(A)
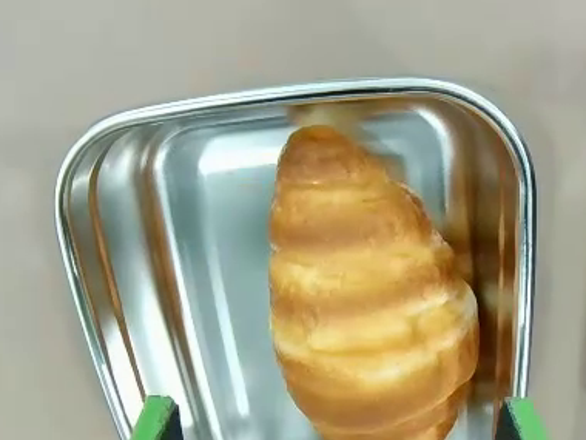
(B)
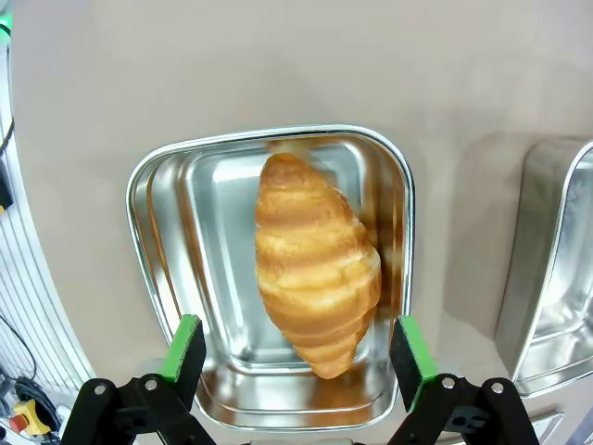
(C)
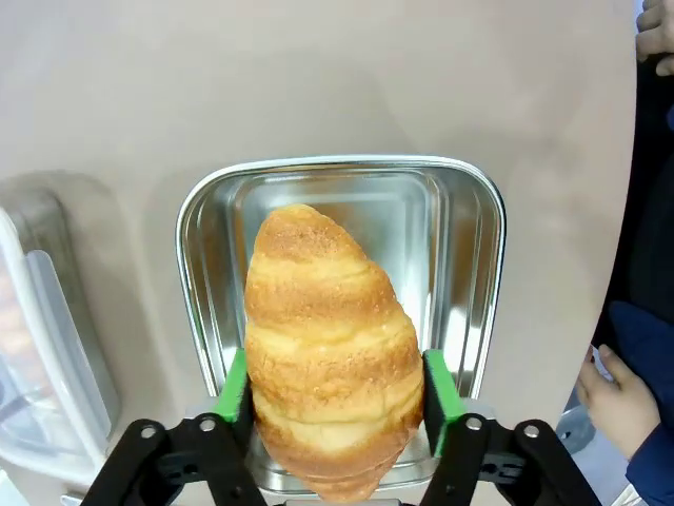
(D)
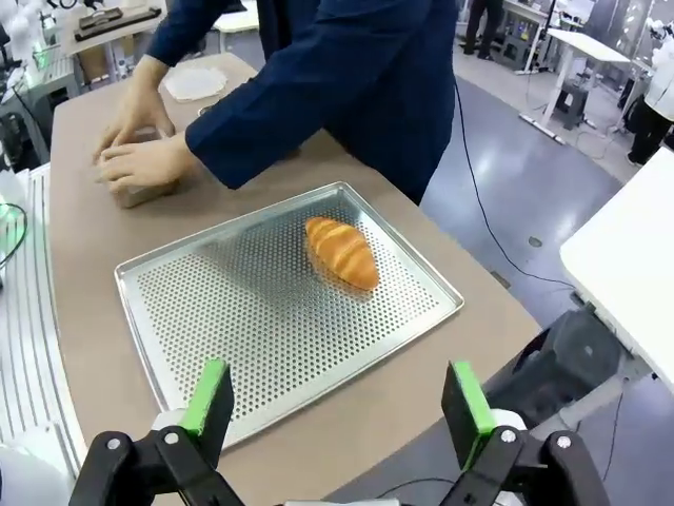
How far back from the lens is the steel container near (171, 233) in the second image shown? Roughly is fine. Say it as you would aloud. Seven inches.
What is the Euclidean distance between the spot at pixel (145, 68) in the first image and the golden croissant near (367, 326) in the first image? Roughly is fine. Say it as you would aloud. Five inches.
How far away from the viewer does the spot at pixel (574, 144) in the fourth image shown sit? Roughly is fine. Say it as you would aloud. One hundred twelve inches.
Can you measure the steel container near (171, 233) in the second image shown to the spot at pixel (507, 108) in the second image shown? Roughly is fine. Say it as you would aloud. Eight inches.
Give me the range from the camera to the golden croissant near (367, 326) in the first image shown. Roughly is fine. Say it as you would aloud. Six inches.
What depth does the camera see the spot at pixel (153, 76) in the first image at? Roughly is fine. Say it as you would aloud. Seven inches.
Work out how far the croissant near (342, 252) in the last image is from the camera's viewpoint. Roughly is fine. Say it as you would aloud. Twenty inches.
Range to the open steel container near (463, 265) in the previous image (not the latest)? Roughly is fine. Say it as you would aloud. Seven inches.
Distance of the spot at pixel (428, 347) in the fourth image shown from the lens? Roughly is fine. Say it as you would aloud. Nineteen inches.
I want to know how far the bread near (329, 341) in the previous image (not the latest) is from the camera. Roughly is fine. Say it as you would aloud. Four inches.
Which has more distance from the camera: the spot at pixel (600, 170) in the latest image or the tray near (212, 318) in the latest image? The spot at pixel (600, 170) in the latest image.
